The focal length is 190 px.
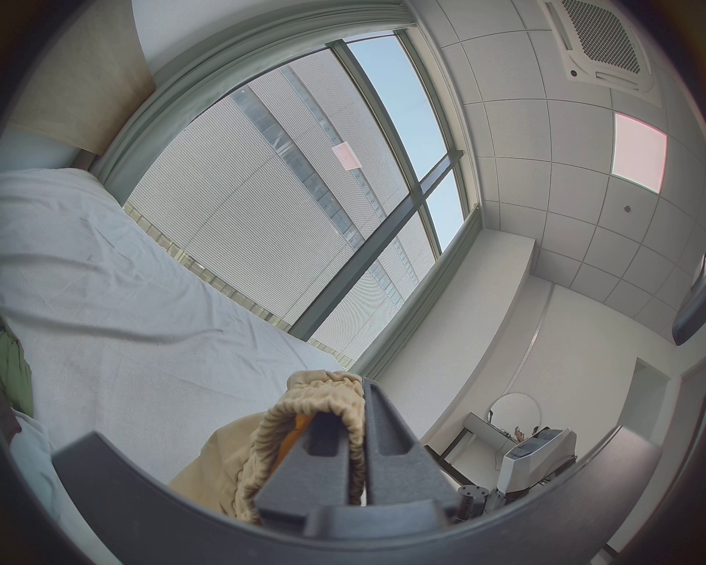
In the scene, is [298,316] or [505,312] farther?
[505,312]

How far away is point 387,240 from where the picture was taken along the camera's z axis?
149.3 centimetres

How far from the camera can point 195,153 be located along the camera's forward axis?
67.4cm

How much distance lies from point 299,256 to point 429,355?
62.51 inches

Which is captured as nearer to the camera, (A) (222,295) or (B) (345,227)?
(A) (222,295)

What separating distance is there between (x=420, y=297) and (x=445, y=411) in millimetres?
1169

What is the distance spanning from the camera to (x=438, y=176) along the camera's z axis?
163.7 cm

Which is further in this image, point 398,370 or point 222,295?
point 398,370

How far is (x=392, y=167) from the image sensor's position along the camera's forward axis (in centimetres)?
146.2

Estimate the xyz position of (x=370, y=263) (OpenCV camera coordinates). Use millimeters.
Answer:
(143, -149, 1465)

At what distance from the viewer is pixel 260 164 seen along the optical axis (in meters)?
0.911

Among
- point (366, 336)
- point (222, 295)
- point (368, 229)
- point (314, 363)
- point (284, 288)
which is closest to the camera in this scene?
point (222, 295)

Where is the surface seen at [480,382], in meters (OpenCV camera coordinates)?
(1.602, 1.242, 1.940)

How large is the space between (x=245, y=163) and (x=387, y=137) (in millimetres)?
1119

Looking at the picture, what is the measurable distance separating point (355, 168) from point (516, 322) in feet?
8.981

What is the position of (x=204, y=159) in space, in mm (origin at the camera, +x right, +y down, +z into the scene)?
(-763, -640, 717)

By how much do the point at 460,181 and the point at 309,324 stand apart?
95.06 inches

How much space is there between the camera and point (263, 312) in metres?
1.216

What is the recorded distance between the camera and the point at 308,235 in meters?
1.252

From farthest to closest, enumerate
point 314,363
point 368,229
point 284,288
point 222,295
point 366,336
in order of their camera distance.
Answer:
point 366,336
point 368,229
point 284,288
point 314,363
point 222,295

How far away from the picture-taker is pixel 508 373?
71.52 inches

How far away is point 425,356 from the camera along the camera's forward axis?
183.6cm

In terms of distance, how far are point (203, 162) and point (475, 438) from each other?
10.932 ft
